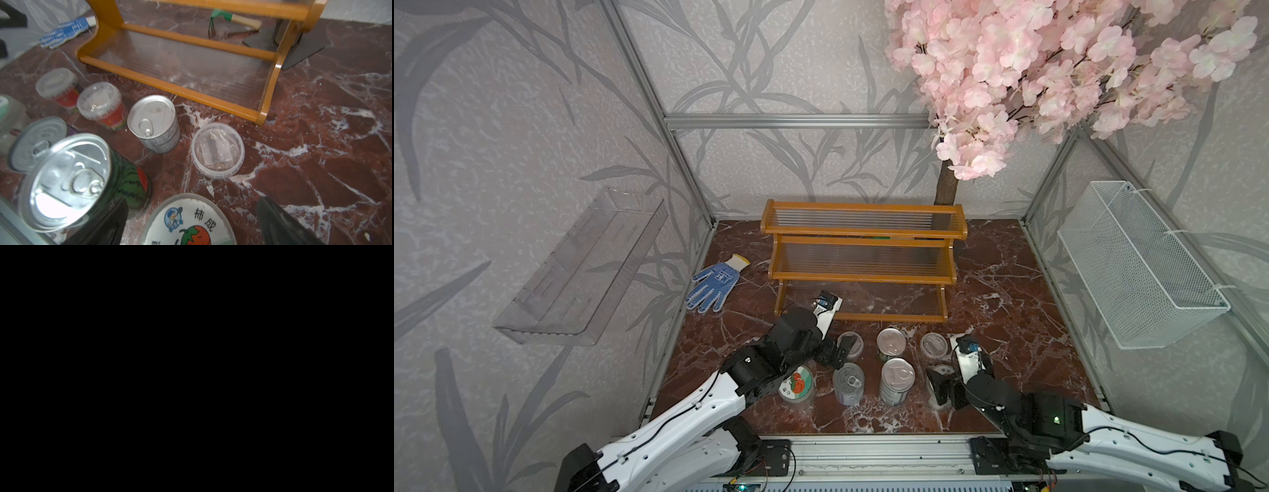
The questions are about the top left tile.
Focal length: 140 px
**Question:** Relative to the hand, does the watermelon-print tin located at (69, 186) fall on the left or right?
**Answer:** The answer is left.

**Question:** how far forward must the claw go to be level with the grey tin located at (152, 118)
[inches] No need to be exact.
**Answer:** Roughly 5 in ahead of the tips.

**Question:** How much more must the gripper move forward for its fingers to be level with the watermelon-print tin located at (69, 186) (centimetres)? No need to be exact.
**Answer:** About 2 cm, forward only.

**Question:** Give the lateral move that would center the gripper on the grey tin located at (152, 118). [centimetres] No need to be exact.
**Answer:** About 6 cm left, I think.

